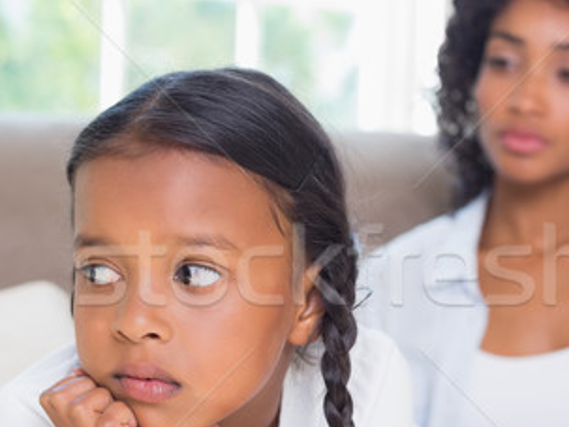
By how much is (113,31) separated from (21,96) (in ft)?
1.02

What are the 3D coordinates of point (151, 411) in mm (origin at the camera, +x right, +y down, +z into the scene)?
(-99, 147, 830)

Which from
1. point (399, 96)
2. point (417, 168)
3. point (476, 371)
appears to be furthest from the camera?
point (399, 96)

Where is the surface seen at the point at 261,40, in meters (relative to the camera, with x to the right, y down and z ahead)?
(-0.06, -0.48, 3.11)

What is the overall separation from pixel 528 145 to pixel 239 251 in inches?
25.4

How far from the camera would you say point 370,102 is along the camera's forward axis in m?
3.08

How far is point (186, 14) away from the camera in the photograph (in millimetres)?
3066

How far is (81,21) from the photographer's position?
10.1 feet

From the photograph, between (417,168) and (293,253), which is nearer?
(293,253)

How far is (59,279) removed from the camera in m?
1.40

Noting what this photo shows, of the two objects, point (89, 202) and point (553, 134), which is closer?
point (89, 202)

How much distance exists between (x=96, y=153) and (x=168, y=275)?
0.13 m

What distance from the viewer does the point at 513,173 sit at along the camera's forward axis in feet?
4.57

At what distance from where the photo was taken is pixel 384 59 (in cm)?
307

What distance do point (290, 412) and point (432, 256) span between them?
1.44ft

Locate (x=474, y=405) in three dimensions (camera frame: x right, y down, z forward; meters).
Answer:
(0.22, 0.22, 1.27)

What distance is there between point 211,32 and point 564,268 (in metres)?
1.85

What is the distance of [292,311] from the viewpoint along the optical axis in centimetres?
92

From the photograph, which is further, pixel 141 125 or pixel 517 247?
pixel 517 247

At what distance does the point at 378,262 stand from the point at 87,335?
0.58 meters

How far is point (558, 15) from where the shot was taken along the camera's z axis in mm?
1432

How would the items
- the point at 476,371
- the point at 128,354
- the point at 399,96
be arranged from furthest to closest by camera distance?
the point at 399,96, the point at 476,371, the point at 128,354

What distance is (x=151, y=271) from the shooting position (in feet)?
2.72
